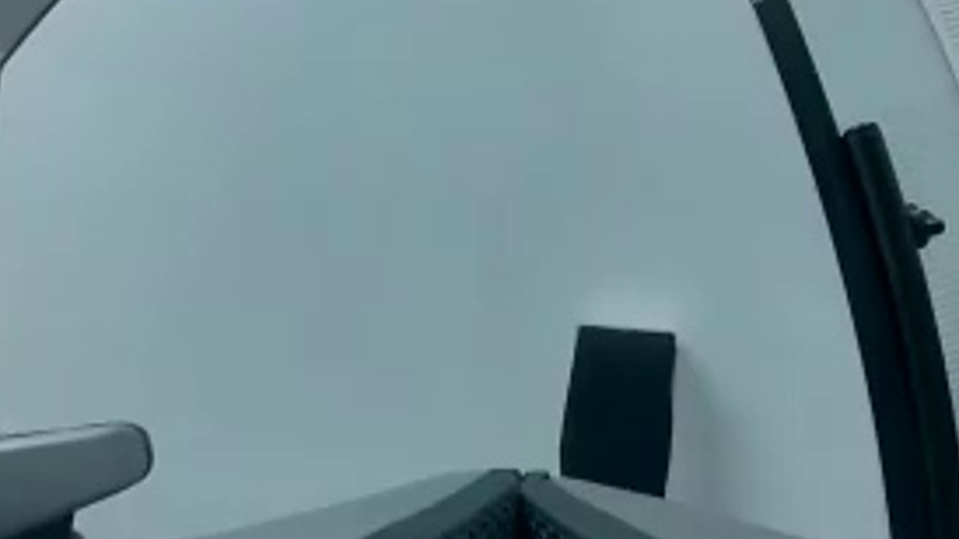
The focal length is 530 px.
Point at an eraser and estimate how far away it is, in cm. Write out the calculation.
Position in the image: (617, 404)
Opposite edges: (566, 406), (674, 414)
Size in the image = sqrt((674 - 566)^2 + (414 - 406)^2) = 108 px
True size ≈ 5.4 cm
Distance = focal length * true size / size in the image = 530 * 5.4 / 108 = 26.5 cm
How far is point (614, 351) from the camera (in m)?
0.259
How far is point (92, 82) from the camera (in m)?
0.544
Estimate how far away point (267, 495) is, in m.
0.355
